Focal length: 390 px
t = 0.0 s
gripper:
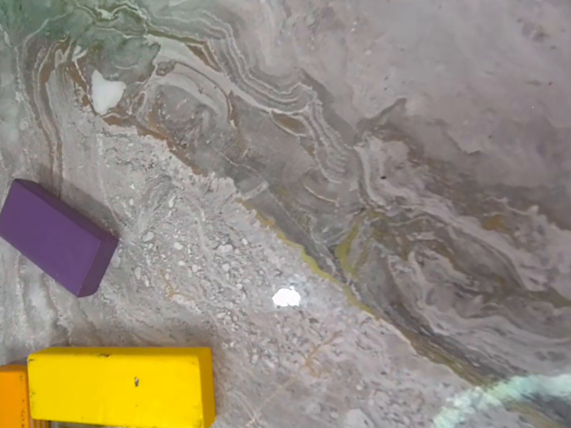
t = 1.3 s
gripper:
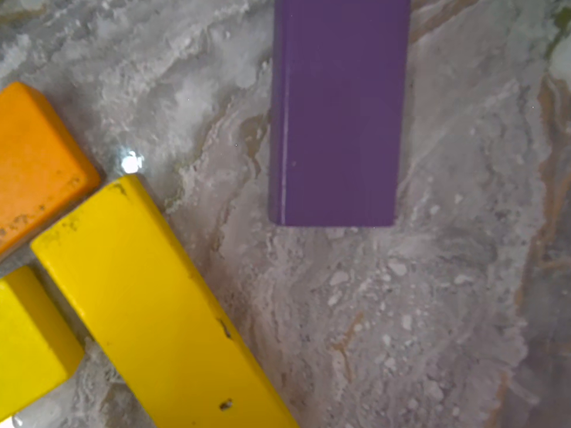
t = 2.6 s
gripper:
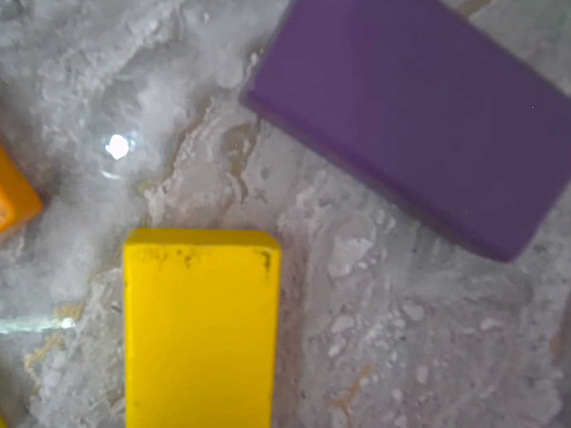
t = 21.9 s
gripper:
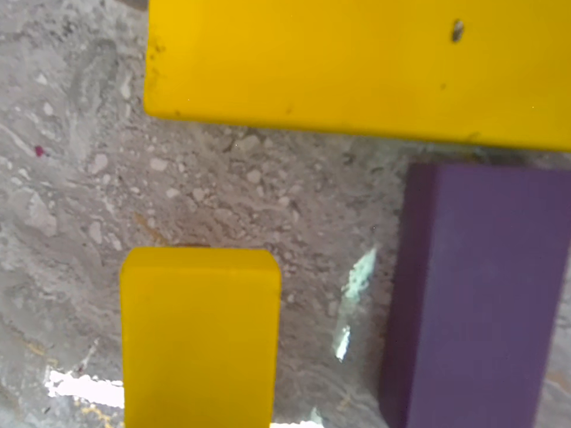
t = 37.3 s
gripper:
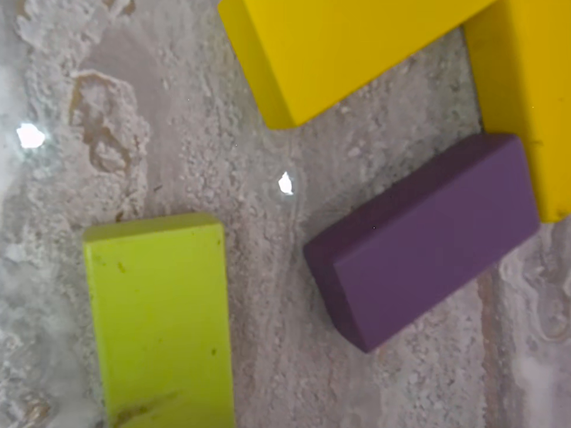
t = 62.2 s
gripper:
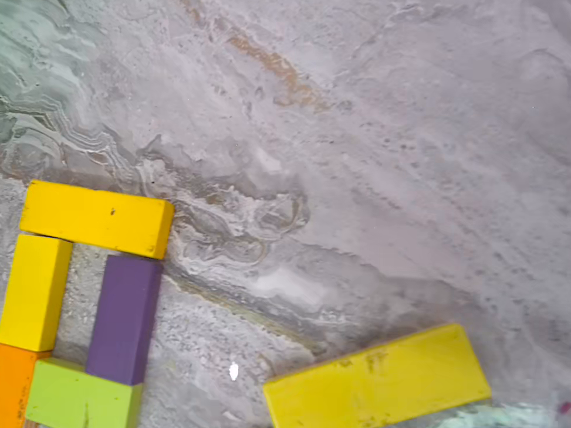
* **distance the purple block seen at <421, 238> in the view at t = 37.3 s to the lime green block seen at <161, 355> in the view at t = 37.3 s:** 3 inches.
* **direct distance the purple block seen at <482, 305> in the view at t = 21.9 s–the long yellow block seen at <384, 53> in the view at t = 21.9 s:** 2 inches.
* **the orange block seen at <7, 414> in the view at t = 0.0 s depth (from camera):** 7 inches.
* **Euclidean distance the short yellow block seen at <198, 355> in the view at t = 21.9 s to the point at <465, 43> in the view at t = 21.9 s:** 3 inches.
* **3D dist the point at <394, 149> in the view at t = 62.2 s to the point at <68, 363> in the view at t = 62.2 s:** 7 inches.
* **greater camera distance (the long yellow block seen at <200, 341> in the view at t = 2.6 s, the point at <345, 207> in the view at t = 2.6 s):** The point at <345, 207> in the view at t = 2.6 s.
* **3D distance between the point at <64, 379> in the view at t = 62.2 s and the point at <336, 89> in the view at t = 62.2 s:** 7 inches.
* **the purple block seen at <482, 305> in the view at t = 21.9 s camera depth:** 4 inches.
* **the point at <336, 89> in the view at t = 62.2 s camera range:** 7 inches.
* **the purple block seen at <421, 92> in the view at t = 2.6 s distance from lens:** 3 inches.
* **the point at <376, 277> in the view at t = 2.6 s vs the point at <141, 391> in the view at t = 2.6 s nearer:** The point at <141, 391> in the view at t = 2.6 s.
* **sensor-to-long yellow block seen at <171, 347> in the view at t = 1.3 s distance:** 4 inches.
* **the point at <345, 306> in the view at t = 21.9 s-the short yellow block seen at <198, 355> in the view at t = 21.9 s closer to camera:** The short yellow block seen at <198, 355> in the view at t = 21.9 s.
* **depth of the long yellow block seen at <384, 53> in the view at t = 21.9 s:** 3 inches.
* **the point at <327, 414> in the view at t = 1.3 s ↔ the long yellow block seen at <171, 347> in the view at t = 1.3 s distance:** 2 inches.
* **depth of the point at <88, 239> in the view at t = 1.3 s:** 3 inches.
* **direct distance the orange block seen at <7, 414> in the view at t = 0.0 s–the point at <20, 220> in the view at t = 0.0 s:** 4 inches.
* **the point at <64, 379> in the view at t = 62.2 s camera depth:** 6 inches.
